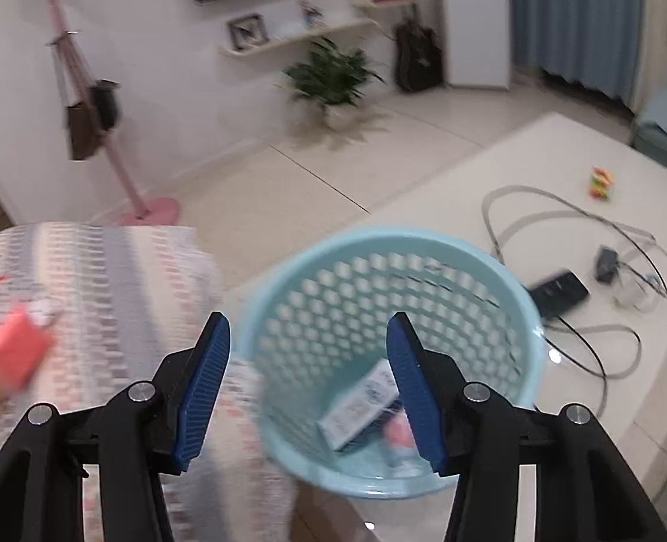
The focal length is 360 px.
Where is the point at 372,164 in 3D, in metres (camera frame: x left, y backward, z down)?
(-0.189, -1.673, -0.502)

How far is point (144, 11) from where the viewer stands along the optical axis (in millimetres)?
1176

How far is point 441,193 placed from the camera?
820mm

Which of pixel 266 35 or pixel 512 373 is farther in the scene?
pixel 266 35

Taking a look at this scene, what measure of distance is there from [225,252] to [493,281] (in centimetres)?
121.3

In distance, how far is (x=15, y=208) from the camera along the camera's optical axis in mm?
1308

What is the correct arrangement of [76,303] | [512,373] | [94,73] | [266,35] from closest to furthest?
1. [76,303]
2. [512,373]
3. [94,73]
4. [266,35]

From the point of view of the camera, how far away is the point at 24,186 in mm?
1283

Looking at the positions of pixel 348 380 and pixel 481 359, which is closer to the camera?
pixel 481 359

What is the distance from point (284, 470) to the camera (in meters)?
0.231

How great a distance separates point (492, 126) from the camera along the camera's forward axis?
180.0 centimetres

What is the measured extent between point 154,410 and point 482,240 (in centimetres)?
72.4

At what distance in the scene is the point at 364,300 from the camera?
1.422ft

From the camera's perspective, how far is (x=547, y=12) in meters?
1.668

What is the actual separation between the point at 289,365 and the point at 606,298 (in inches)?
23.20

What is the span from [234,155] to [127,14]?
0.989 metres

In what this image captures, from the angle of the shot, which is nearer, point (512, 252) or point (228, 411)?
point (228, 411)

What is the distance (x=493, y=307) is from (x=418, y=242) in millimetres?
104

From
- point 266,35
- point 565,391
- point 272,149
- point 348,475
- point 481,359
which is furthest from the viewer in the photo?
point 272,149

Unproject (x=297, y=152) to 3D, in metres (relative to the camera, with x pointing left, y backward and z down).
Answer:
(0.190, -1.844, -0.626)

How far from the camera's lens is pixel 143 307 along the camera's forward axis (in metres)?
0.244

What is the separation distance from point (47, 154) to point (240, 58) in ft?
3.632

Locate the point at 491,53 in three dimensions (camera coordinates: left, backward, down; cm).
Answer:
(-108.5, -193.0, -140.7)
